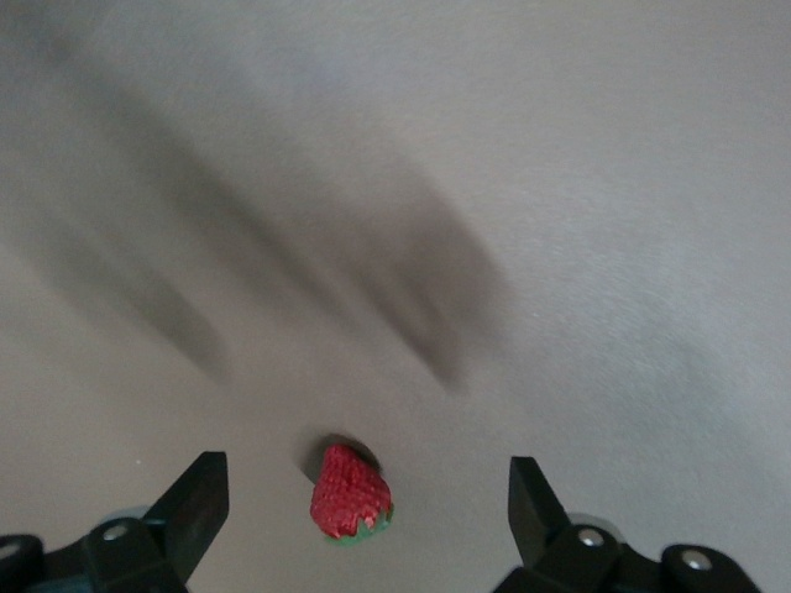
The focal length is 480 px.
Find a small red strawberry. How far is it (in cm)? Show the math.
Position in the image: (350, 505)
Endpoints: (315, 485), (392, 507)
Apparent size = √((392 - 315)² + (507 - 485)²) = 80 px
Real size ≈ 3.3 cm
Distance = focal length × real size / apparent size = 480 × 3.3 / 80 = 19.8 cm
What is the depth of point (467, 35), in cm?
14.1
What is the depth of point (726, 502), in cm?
19.8
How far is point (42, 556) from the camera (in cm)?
10.2
